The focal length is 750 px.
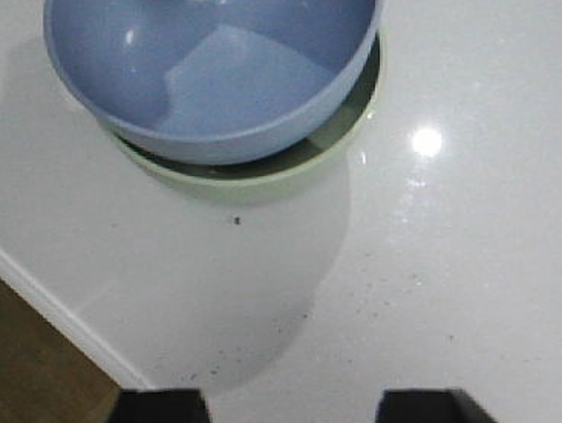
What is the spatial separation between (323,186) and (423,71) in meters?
0.088

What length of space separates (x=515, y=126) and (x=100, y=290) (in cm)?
22.2

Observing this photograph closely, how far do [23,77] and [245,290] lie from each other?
0.170 m

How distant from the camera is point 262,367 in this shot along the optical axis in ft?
1.092

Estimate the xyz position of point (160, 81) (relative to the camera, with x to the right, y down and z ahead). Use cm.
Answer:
(-5.8, -6.2, 36.3)

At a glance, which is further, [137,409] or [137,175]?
[137,175]

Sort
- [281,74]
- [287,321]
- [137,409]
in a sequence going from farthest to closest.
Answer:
[281,74]
[287,321]
[137,409]

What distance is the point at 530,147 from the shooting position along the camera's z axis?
0.382 metres

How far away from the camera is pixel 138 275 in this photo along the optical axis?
1.159 ft

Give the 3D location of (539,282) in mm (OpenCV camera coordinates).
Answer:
(120, 33, 350)

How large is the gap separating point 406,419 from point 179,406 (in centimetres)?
3.0

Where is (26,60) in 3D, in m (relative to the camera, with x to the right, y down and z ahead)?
(-0.136, -0.081, 0.410)

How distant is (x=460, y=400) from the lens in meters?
0.103

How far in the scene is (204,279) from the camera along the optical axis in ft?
1.154

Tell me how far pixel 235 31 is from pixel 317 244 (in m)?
0.113

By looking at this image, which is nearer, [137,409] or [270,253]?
[137,409]

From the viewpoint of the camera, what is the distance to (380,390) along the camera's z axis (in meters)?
0.327

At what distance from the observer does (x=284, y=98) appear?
361mm

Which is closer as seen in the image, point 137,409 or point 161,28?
point 137,409

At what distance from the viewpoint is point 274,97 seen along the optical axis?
0.363m

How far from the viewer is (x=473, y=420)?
9.7cm

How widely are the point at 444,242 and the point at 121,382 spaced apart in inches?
6.42

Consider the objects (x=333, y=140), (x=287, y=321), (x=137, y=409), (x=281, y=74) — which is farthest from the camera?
(x=281, y=74)
